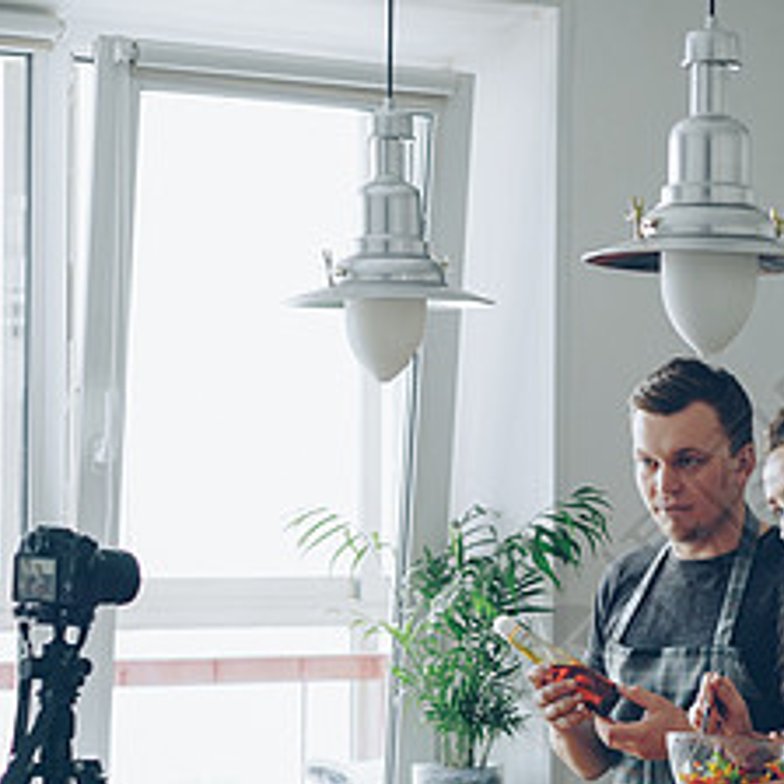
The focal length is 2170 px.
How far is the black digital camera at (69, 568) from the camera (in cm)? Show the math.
Edge pixels: (12, 574), (142, 574)
Physical size ~ 15.1 cm
Size in pixels = 142 - 12 = 130 px
Depth = focal length * physical size / size in pixels = 2170 * 15.1 / 130 = 252.1 cm
